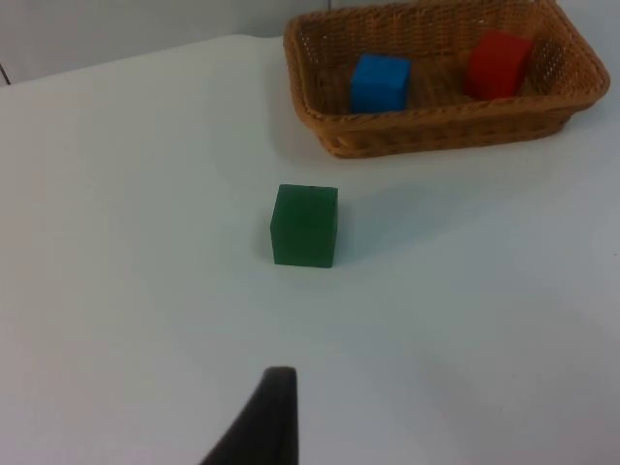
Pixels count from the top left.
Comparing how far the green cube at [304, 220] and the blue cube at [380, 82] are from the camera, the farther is the blue cube.
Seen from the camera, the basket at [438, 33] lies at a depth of 661mm.
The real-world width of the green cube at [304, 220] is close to 52mm.
